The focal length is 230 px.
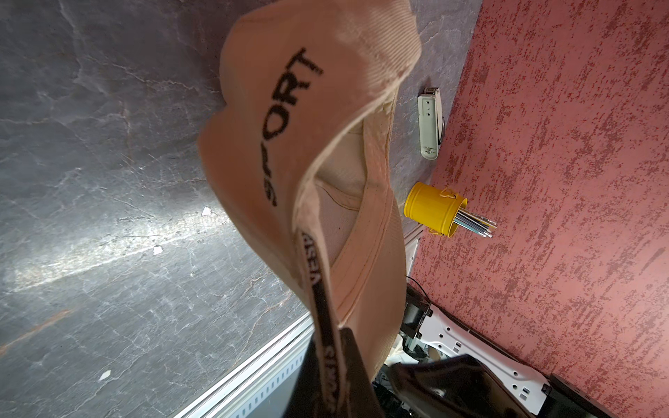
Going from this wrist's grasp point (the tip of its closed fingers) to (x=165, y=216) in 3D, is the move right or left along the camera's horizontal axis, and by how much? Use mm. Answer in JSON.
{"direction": "left", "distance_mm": 140}

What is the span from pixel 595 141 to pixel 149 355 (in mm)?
795

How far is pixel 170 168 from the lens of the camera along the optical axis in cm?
18.9

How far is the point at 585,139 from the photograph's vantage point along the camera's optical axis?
18.90 inches

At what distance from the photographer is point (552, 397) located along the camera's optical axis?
361 millimetres

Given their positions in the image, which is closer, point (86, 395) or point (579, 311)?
point (86, 395)

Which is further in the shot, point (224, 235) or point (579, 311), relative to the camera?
point (579, 311)

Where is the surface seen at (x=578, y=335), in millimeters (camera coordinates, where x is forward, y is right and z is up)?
(573, 603, -294)

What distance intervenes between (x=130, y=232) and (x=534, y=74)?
0.735 m

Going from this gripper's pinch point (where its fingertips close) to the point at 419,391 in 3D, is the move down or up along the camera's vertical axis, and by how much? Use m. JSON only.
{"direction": "down", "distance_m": 0.033}

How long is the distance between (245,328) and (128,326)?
0.460 feet

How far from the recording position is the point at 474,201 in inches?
25.69

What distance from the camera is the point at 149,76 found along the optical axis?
0.160 m

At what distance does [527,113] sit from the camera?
1.738ft

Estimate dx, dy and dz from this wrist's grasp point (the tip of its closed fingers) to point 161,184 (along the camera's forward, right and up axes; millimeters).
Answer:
(93, -136, 68)

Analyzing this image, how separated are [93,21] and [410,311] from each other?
0.521m

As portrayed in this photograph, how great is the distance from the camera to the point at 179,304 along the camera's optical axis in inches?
9.29

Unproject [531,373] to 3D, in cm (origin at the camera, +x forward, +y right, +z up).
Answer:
(38.8, 33.2, -25.8)

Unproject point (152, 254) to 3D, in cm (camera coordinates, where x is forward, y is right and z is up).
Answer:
(20.1, -15.4, -3.8)

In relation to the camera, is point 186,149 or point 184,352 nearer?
point 186,149

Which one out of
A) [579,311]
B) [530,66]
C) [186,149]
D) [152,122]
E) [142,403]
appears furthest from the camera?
[579,311]

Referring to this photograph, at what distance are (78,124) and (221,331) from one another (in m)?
0.241

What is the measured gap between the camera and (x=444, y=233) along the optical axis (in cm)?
54.7

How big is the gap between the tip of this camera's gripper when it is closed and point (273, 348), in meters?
0.350

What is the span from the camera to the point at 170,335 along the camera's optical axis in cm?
24.1

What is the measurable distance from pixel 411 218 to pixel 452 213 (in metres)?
0.106

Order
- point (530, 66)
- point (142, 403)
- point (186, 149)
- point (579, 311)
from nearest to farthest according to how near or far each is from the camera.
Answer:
point (186, 149) < point (142, 403) < point (530, 66) < point (579, 311)
